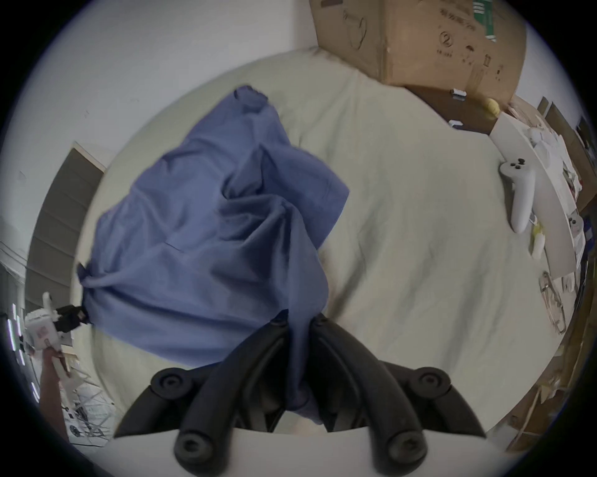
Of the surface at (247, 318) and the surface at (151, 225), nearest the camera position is the surface at (247, 318).
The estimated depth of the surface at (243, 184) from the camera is 0.177 metres.
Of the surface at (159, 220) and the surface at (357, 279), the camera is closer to the surface at (357, 279).
